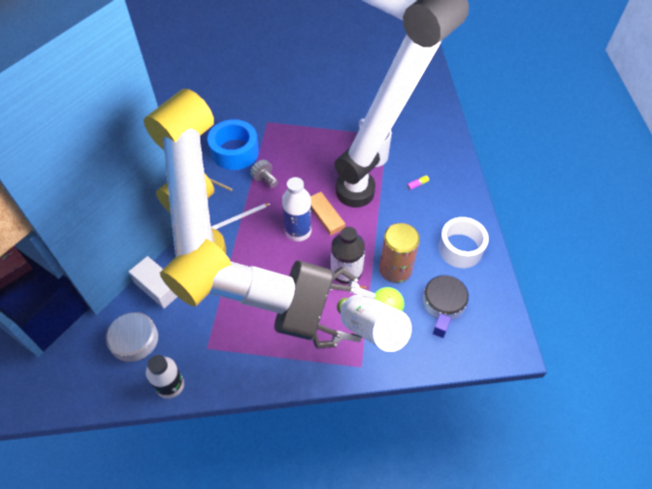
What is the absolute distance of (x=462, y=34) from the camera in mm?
2627

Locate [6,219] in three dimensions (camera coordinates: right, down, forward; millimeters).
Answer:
(-451, -35, 867)

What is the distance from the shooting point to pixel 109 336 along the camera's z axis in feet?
3.52

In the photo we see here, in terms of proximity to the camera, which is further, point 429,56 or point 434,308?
point 434,308

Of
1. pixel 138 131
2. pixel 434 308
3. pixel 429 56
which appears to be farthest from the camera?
pixel 434 308

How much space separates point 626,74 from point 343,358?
6.705ft

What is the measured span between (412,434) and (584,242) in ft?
3.02

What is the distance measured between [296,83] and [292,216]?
47.7 centimetres

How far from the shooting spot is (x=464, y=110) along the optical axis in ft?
7.76

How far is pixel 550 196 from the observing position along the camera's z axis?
2.13m

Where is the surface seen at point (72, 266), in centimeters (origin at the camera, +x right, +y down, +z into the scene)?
(-41.9, 3.6, 100.9)

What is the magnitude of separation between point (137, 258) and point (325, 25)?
2.795 ft

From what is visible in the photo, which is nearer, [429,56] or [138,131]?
[429,56]

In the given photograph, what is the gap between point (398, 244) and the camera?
3.538 ft

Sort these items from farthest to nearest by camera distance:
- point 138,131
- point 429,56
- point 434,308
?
1. point 434,308
2. point 138,131
3. point 429,56

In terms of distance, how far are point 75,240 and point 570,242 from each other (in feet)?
5.32

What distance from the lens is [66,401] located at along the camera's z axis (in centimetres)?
104.6

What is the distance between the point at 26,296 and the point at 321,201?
1.946 ft

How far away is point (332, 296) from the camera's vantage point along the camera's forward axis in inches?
45.58

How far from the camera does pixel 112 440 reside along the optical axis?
1.66m

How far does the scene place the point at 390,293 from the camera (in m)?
1.10

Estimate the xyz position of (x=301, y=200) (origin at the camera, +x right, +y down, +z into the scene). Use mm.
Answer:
(-46, -84, 1131)
